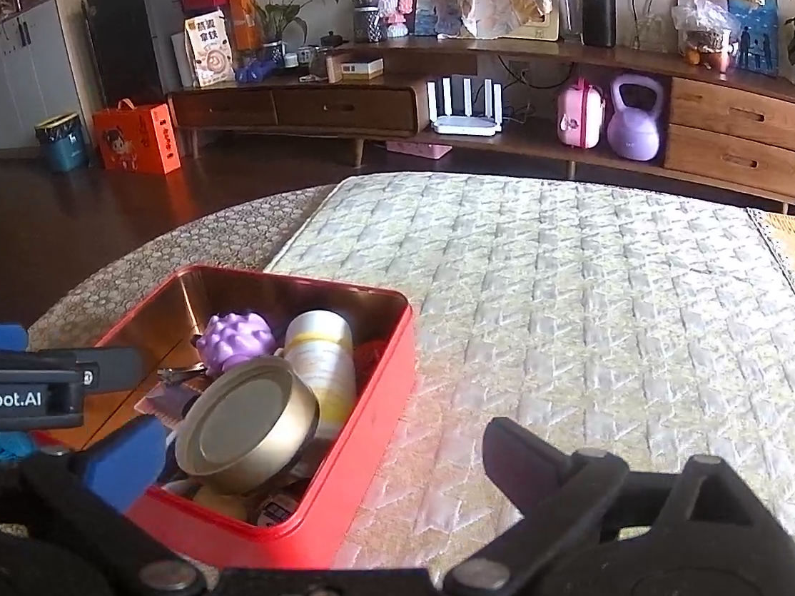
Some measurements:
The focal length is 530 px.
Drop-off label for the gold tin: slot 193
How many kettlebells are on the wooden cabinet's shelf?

Just one

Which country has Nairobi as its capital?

Kenya

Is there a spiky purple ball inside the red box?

Yes, there is

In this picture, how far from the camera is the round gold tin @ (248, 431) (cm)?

24.2cm

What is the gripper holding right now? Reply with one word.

Nothing

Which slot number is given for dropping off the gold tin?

The gold tin should go in slot 193.

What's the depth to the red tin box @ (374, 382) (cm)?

27.1cm

